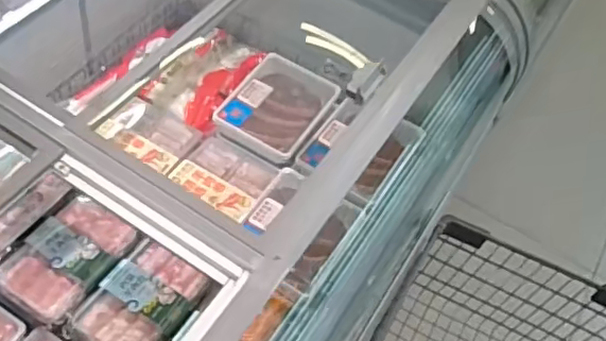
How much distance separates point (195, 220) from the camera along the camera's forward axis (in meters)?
0.765

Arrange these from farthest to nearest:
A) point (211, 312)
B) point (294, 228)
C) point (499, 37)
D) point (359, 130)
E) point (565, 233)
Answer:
point (565, 233) → point (499, 37) → point (359, 130) → point (294, 228) → point (211, 312)

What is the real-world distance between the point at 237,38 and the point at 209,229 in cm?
74.1

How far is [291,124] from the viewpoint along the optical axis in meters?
1.202

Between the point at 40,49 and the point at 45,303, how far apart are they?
1.529ft

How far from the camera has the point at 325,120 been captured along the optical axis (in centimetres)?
127.0

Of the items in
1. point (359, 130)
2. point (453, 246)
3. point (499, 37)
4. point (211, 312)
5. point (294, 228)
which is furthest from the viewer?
point (499, 37)

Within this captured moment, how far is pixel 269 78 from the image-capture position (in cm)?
128.5

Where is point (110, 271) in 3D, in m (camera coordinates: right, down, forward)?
(-0.323, 0.168, 0.975)

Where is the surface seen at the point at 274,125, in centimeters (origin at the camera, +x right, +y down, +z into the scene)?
(-5.9, -8.6, 120.3)

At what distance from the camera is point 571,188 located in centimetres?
217.7

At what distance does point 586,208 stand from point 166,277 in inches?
64.33

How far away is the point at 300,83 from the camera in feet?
4.170

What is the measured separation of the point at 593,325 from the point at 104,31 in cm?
108.5

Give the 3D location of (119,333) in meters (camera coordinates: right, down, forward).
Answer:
(-0.289, 0.255, 0.908)

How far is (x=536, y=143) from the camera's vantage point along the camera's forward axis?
227.4 centimetres

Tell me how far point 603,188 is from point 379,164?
1308mm

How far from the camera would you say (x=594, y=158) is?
2152 mm

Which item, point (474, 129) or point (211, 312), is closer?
point (211, 312)

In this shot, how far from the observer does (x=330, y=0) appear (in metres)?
1.314

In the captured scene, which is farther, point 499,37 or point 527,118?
point 527,118

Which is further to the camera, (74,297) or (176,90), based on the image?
(176,90)

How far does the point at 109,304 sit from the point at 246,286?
34.8 centimetres
